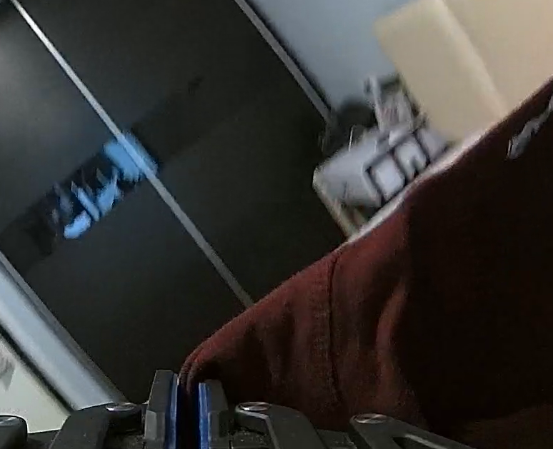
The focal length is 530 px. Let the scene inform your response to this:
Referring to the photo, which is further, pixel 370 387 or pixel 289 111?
pixel 289 111

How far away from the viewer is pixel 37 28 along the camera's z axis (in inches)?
88.98

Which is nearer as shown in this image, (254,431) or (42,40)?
(254,431)

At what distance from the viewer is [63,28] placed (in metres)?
2.29

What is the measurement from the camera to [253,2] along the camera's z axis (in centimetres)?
257.4

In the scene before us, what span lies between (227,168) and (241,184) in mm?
105

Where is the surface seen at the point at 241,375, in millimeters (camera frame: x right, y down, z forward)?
(-9, 41, 140)

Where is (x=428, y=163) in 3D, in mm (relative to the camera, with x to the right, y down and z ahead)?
(577, -233, 1954)

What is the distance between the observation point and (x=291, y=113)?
2624mm

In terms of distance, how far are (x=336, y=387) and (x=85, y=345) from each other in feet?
8.22

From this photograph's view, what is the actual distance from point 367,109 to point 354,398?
7.213ft

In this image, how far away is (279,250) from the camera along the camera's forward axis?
2.62m

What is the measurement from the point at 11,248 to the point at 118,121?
79.0 cm

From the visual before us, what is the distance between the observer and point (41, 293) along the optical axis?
2.34 m

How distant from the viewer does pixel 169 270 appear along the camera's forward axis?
8.189 ft

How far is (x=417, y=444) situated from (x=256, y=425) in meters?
0.03

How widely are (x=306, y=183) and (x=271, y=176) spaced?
18.4 cm

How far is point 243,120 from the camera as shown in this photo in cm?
255.9

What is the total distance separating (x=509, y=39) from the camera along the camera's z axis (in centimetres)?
127.3

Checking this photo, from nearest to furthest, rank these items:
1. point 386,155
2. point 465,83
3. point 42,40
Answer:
1. point 465,83
2. point 386,155
3. point 42,40

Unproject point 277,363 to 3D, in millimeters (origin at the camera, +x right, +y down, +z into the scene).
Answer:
(1, 38, 144)

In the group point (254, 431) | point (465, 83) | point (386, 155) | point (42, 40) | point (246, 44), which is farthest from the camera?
point (246, 44)

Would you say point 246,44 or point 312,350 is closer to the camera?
point 312,350
